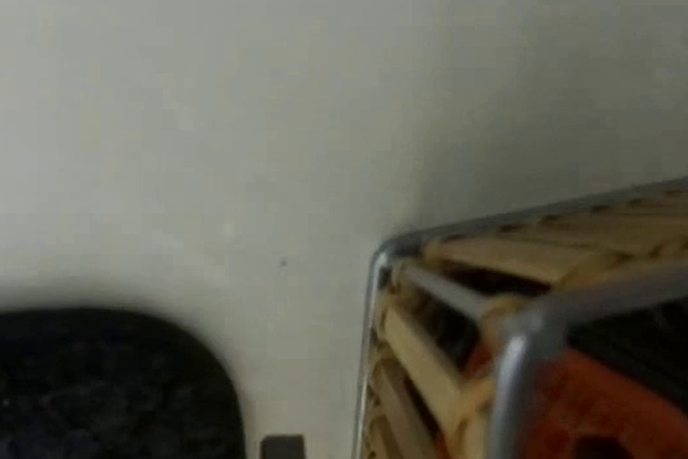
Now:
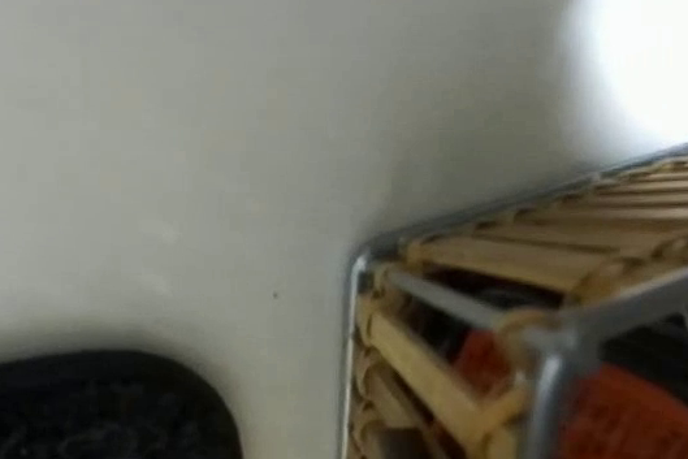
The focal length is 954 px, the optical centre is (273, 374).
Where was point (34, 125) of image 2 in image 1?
[24, 77]
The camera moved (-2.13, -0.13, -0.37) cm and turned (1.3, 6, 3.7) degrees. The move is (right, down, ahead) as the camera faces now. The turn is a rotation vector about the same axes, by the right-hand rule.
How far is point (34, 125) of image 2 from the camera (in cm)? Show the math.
In image 1: (24, 77)
Lens distortion: small
With the camera's turn undone = (24, 77) rotated by (-1.3, -6, -3.7) degrees = (-103, 111)
Disparity in x = -103 − 34 = -137 px
Pixels from centre = -103 − 273 = -376 px
Depth = (focal length × move right − pixels from centre × move ahead) / disparity = (954 × (-2.13) − (-376) × (-0.37)) / (-137) = (-2032.02 − 139.12) / (-137) = -2171.14 / (-137) = 15.8 cm
